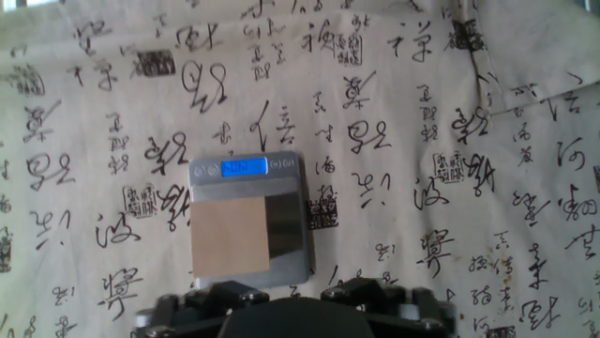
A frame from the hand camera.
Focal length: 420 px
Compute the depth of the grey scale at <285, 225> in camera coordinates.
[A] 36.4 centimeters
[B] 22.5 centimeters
A
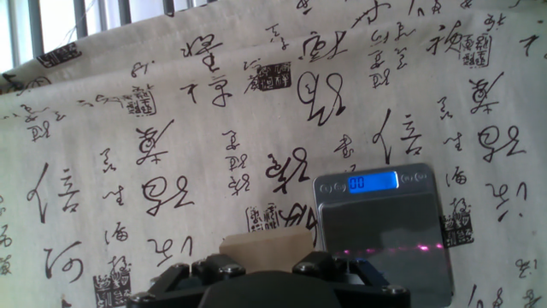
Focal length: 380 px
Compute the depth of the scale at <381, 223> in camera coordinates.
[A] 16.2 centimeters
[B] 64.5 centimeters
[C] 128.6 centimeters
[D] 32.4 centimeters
D
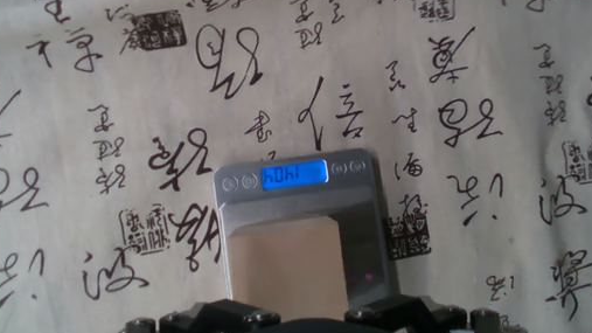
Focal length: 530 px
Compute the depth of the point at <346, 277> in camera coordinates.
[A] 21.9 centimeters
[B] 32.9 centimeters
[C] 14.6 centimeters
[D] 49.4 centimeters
B
